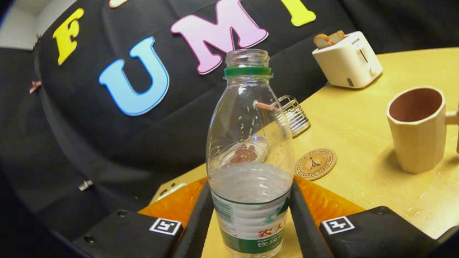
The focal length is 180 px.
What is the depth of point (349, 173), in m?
0.27
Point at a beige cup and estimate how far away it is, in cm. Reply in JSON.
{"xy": [412, 113], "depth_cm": 20.2}
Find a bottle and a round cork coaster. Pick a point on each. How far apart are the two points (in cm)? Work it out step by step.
Bottle: pixel (251, 153), depth ~ 10.3 cm
Round cork coaster: pixel (315, 163), depth ~ 33.6 cm
Offset in the image plane ~ 16.2 cm
Depth offset = 33.6 - 10.3 = 23.3 cm
Distance = sqrt(offset in the image plane**2 + depth offset**2) = sqrt(16.2**2 + 23.3**2) = 28.4 cm
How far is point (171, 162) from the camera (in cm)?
69.6
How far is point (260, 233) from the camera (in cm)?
10.4
